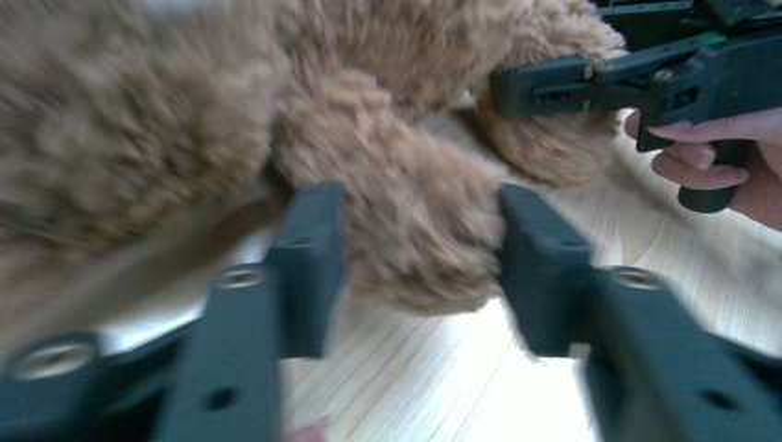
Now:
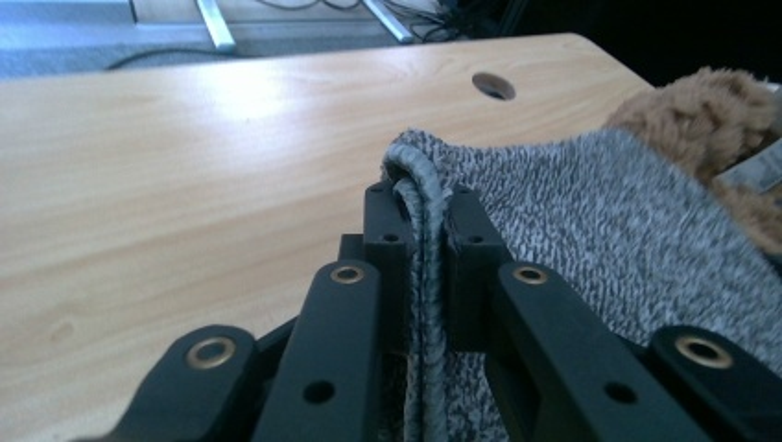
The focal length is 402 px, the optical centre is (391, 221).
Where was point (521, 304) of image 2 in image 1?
on the gripper
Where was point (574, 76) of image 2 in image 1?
out of view
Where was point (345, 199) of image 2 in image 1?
out of view
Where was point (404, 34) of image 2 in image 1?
out of view
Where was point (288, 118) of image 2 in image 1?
out of view
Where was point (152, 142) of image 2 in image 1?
out of view
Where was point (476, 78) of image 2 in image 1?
out of view
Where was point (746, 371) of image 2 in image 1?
on the gripper
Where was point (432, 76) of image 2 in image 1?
out of view
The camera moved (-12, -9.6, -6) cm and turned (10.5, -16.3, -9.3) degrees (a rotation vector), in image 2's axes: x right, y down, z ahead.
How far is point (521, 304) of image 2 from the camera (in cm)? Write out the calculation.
Match in image 1: it moves with the camera, so can't triangulate
Depth ~ 6.8 cm
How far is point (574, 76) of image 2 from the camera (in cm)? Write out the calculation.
Match in image 1: out of view, so can't triangulate
Depth ~ 48.1 cm
